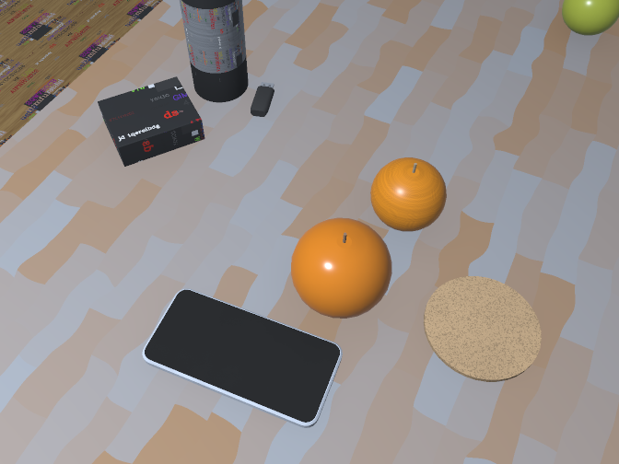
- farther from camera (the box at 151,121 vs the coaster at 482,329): The box
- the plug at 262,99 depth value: 65 cm
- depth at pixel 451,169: 61 cm
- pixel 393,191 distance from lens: 52 cm
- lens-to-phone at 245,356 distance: 48 cm
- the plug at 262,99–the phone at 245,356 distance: 29 cm
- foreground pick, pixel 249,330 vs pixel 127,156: Pixel 249,330
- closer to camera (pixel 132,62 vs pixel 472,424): Pixel 472,424
